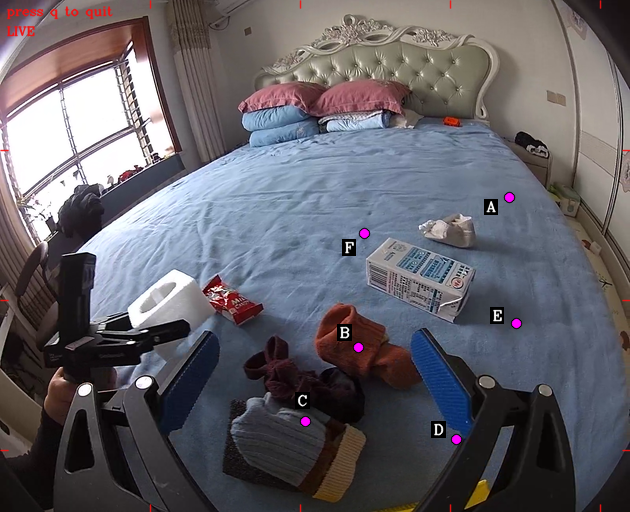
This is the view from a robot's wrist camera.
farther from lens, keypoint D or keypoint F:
keypoint F
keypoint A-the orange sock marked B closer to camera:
the orange sock marked B
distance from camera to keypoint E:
7.1 in
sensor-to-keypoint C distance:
4.9 in
